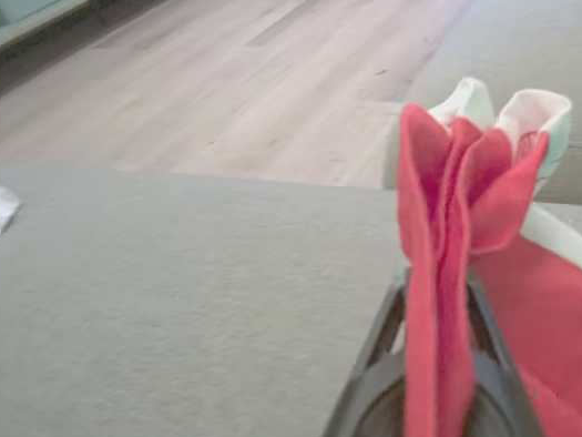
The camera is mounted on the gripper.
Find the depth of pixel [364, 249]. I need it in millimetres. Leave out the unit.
318

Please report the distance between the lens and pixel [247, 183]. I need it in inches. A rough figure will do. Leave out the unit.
17

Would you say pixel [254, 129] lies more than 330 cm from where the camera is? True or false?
false

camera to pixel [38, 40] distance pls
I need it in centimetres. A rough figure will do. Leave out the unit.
258

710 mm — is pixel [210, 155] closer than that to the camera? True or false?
false

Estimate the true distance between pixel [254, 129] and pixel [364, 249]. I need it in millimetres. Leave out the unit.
1085

